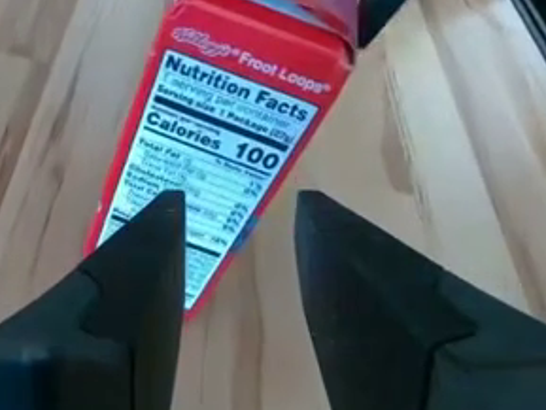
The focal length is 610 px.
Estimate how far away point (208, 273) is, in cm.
17.3
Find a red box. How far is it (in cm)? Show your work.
Position in the image: (250, 59)
Opposite edges: (148, 63), (312, 131)
Size in pixels = sqrt((312 - 148)^2 + (131 - 63)^2) = 178 px
Real size: about 4.0 cm
Depth = focal length * real size / size in pixels = 610 * 4.0 / 178 = 13.7 cm
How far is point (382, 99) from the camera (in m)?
0.336
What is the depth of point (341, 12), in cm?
13.3
